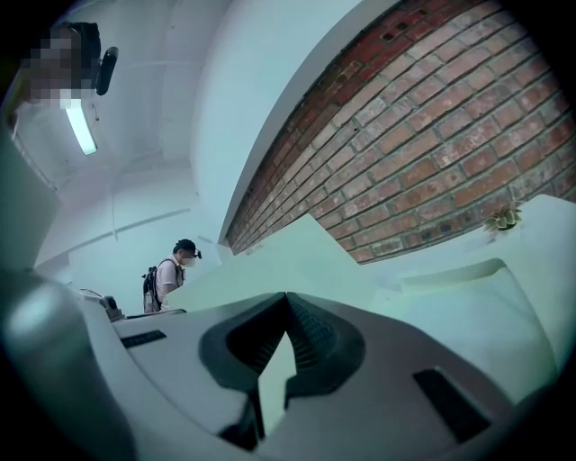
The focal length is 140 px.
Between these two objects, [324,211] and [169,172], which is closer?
[324,211]

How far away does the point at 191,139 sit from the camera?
165.5 centimetres

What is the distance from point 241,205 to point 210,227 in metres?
1.101

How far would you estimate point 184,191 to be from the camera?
1.940 m

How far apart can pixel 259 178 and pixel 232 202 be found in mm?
308

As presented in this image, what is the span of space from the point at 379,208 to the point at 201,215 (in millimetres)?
2295

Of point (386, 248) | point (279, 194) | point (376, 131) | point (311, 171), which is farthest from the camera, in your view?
point (279, 194)

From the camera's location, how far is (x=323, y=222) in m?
0.579

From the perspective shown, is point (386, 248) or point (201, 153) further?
point (201, 153)

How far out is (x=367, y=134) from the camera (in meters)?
0.343

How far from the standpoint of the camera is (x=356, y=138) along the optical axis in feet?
1.222

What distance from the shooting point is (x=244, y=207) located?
44.26 inches

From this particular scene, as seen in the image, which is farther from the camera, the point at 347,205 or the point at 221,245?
the point at 221,245

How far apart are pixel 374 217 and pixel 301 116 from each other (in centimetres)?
50.8

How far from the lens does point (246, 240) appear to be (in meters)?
1.318

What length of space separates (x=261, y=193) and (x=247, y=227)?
445 mm

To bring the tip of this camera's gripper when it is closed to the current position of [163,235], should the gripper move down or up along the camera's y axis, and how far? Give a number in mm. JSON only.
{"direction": "down", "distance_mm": 66}

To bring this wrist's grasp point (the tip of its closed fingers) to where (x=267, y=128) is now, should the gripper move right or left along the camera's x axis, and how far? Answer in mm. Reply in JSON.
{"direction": "left", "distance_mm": 79}

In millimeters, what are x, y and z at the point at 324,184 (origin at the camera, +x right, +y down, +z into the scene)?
(146, -173, 521)

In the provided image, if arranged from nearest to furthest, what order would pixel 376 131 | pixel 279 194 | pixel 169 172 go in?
pixel 376 131, pixel 279 194, pixel 169 172

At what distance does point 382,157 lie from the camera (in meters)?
0.335

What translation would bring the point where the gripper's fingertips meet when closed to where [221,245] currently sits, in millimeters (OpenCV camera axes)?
(-969, 214, 1775)

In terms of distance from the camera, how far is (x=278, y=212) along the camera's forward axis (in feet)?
2.603

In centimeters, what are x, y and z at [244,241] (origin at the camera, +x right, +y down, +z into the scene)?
(-44.9, 14.9, 135.7)

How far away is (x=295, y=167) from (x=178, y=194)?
7.386ft

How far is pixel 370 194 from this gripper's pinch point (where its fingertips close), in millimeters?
436

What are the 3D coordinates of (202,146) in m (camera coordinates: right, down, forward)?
(-0.922, -0.878, 1.205)
